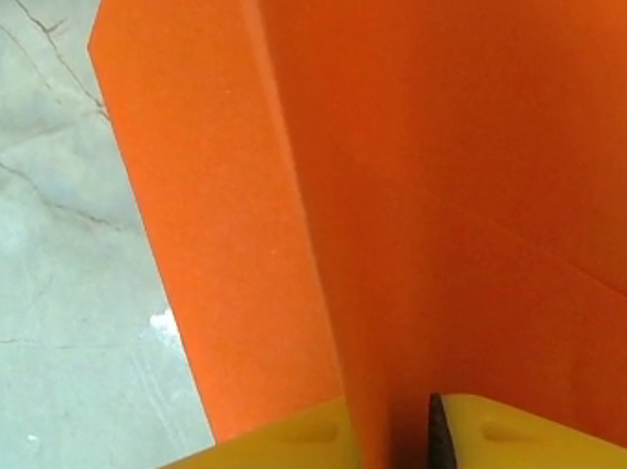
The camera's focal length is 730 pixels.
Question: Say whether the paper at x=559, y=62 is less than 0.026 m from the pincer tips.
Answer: No.

